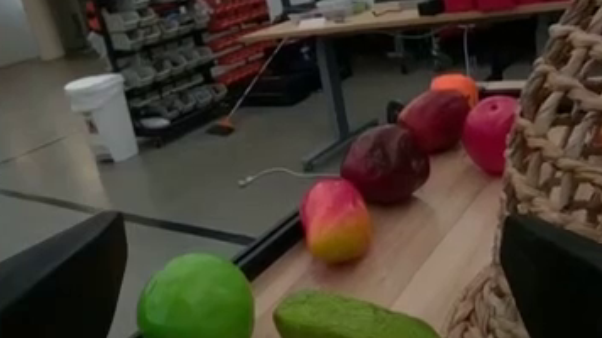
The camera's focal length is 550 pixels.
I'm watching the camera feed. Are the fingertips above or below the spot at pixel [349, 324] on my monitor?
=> The fingertips appear above the spot at pixel [349, 324] in the photo.
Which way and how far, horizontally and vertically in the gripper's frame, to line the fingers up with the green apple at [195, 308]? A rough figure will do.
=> The sideways and vertical offset from the gripper's axis to the green apple at [195, 308] is 6 cm left and 17 cm down.
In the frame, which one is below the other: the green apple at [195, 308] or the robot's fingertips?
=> In the frame, the green apple at [195, 308] is below the robot's fingertips.
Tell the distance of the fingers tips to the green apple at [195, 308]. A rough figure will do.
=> The fingertips are 27 cm from the green apple at [195, 308].
